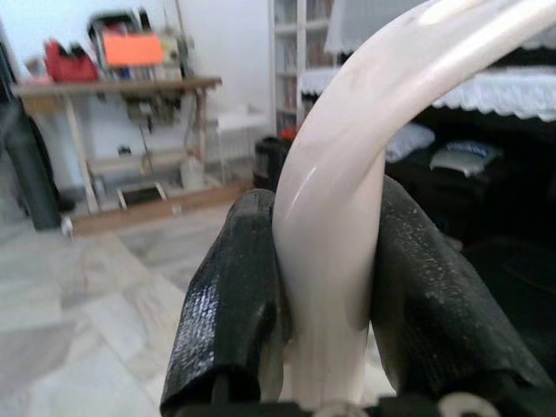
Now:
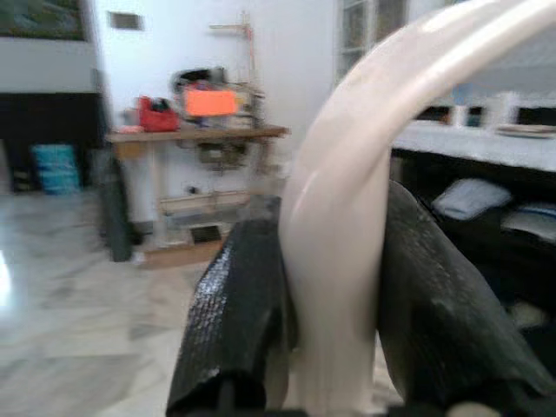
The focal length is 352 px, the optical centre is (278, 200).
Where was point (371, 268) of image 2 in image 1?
on the gripper
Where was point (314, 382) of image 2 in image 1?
moved
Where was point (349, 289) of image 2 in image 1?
on the gripper
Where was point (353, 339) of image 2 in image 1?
on the gripper
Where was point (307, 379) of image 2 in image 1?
moved
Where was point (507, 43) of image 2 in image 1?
moved
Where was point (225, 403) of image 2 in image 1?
on the gripper
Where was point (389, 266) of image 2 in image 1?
on the gripper
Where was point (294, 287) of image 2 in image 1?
on the gripper
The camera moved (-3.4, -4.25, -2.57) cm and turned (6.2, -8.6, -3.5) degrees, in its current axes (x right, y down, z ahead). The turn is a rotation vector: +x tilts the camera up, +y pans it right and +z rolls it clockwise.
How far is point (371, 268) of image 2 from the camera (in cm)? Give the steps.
Same point in image 1: it moves with the camera, so can't triangulate
Estimated depth ≈ 6.7 cm
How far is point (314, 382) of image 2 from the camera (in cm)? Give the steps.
Same point in image 1: it moved, so can't triangulate
Estimated depth ≈ 8.0 cm
